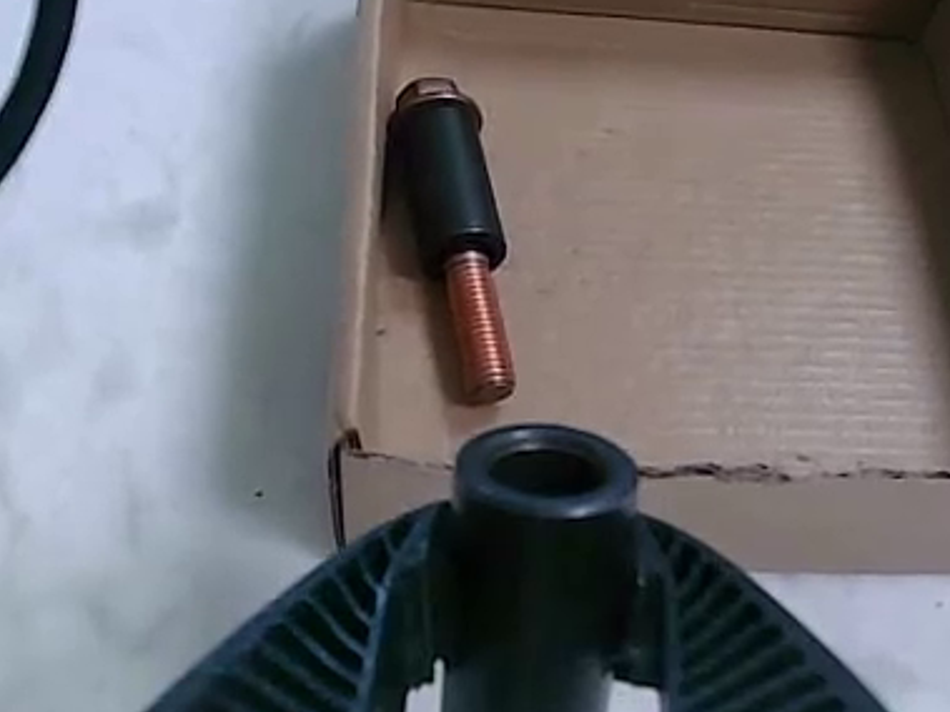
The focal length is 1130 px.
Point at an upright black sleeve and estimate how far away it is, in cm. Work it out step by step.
Location: (540, 623)
Edges: (449, 605), (637, 614)
Apparent size = sqrt((637 - 449)^2 + (614 - 605)^2) = 188 px
Real size: about 2.2 cm
Distance = focal length * real size / apparent size = 1130 * 2.2 / 188 = 13.2 cm
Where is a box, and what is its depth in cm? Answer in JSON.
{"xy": [808, 507], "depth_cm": 19.6}
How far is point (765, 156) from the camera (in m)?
0.288
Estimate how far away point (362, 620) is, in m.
0.111
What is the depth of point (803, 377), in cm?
25.2
